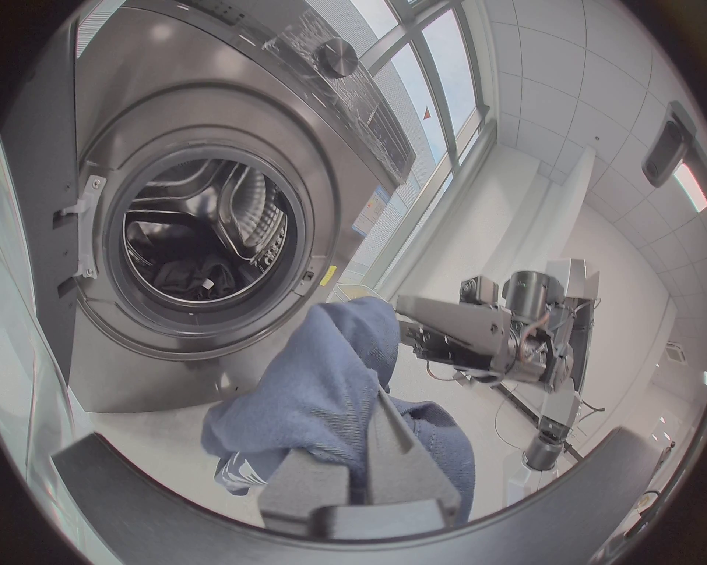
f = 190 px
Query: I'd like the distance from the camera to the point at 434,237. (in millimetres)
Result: 2145 millimetres.
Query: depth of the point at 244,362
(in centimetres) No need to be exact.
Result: 41 centimetres.
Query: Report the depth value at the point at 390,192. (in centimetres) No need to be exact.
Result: 41 centimetres.
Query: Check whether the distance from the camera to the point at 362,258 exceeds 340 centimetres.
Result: Nope.
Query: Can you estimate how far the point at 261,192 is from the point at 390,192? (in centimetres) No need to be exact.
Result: 38 centimetres.
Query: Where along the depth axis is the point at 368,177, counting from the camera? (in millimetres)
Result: 341 millimetres.
